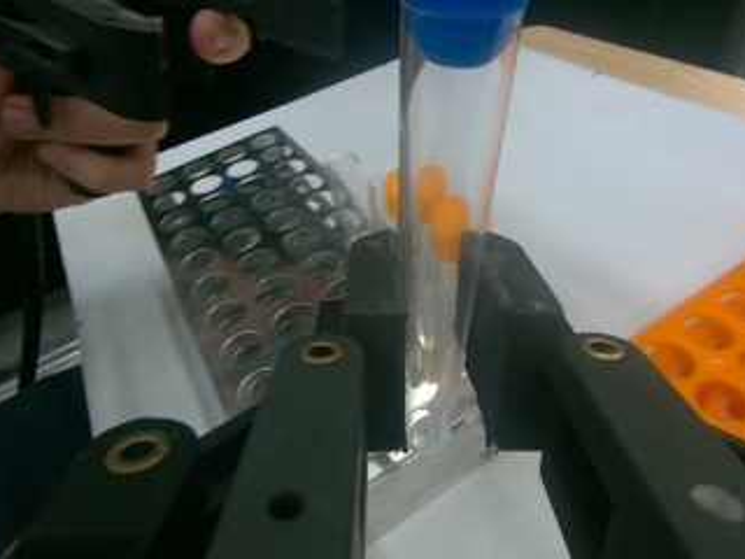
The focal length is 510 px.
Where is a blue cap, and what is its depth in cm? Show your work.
Pixel: (462, 29)
Edge pixels: (410, 33), (511, 33)
Apparent span = 511 - 410 = 101 px
True span: about 1.1 cm
Distance = focal length * true span / apparent span = 510 * 1.1 / 101 = 5.6 cm
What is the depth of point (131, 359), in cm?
31.0
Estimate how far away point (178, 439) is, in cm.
6.2
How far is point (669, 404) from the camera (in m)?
0.062
